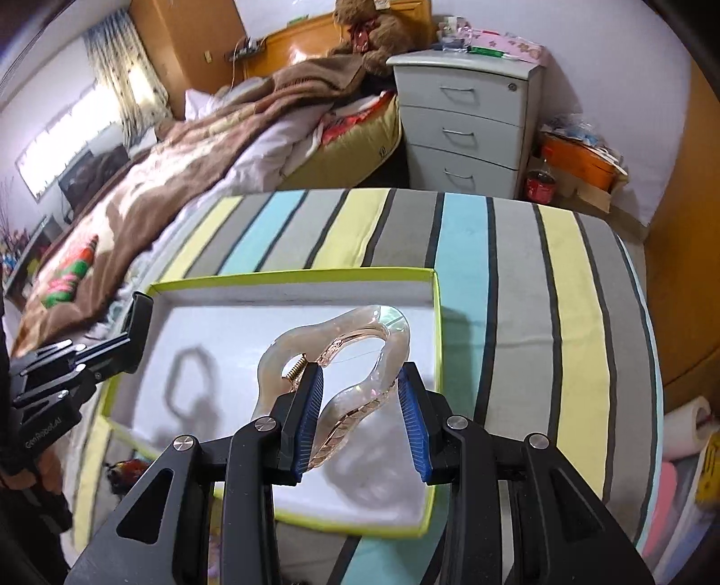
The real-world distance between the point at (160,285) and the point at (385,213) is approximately 0.240 meters.
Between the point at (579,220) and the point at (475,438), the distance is 0.275 meters.
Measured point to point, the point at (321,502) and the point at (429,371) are 0.106 meters apart.
